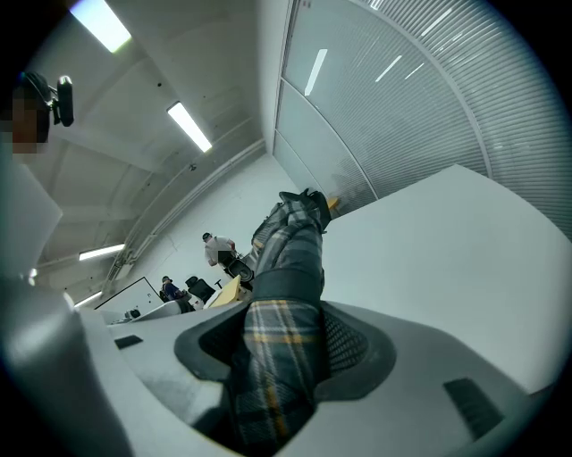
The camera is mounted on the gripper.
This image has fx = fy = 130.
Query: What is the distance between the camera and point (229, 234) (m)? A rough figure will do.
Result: 3.3
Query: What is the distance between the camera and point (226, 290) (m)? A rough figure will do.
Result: 1.4
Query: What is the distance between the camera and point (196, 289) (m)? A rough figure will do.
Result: 2.6
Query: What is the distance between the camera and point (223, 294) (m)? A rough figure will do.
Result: 1.3
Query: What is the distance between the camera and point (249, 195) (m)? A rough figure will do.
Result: 3.3
